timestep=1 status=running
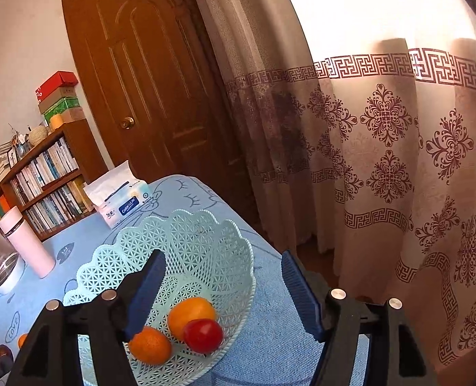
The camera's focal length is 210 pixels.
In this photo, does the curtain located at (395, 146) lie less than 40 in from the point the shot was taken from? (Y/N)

Y

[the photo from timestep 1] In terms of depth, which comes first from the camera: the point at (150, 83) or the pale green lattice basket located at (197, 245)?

The pale green lattice basket located at (197, 245).

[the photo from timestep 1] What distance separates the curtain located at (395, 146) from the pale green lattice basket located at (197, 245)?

Roughly 19.2 in in a straight line.

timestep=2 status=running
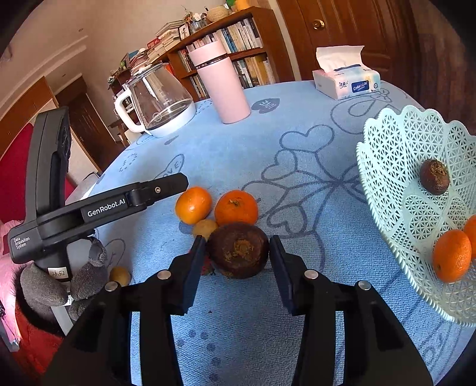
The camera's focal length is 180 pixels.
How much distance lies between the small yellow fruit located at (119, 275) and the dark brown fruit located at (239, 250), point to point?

About 5.7 in.

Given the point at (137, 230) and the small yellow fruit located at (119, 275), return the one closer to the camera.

That would be the small yellow fruit located at (119, 275).

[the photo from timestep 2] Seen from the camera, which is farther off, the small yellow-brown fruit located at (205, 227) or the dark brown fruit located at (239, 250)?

The small yellow-brown fruit is the farther one.

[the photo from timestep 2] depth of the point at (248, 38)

The depth is 30.9 in.

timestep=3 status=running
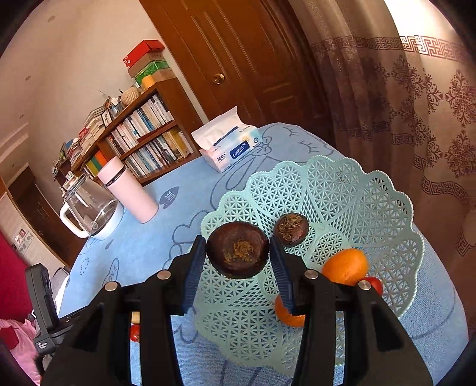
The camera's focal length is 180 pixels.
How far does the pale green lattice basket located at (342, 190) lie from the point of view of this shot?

It's 7.2 in away.

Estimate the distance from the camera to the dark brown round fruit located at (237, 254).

Roughly 4.4 in.

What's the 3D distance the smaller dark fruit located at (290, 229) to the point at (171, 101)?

41.6 in

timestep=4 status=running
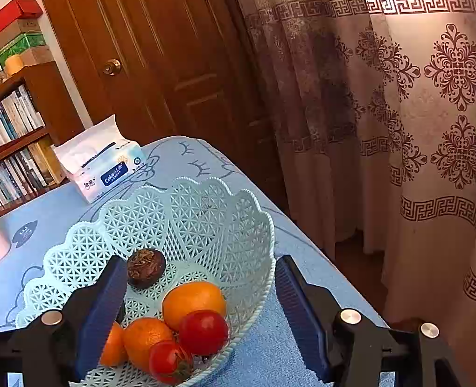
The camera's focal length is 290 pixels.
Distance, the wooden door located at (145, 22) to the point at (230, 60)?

Roughly 15.5 in.

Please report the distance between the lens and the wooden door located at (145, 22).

38.8 in or so.

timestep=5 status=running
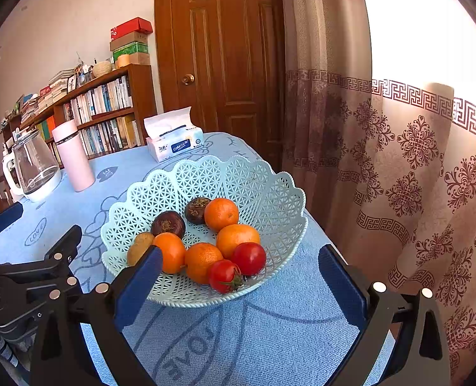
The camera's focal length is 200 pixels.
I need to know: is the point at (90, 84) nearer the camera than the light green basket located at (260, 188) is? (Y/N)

N

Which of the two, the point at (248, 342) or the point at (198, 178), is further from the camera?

The point at (198, 178), I'd say.

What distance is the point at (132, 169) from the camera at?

It's about 15.8 in away.

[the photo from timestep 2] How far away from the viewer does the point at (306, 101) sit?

Its depth is about 11.8 in.

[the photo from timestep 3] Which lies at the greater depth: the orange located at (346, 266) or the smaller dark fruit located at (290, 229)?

The farther one is the smaller dark fruit.

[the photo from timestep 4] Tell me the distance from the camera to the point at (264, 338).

Roughly 6.9 in.

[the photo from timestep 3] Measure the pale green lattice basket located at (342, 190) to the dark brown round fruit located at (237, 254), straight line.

roughly 5.7 in

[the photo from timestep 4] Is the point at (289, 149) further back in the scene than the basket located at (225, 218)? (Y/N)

Y

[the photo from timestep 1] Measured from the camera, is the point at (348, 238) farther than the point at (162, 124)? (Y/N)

N

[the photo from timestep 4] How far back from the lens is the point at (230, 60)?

Estimated at 43.7 in.

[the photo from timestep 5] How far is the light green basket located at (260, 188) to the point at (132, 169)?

My estimate is 12.4 in.

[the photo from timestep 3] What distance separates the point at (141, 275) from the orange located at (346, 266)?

About 11.8 in, straight-line.

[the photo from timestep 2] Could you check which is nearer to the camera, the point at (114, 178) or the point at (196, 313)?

The point at (196, 313), I think.

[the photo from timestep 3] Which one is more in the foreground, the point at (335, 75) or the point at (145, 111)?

The point at (335, 75) is the nearer one.

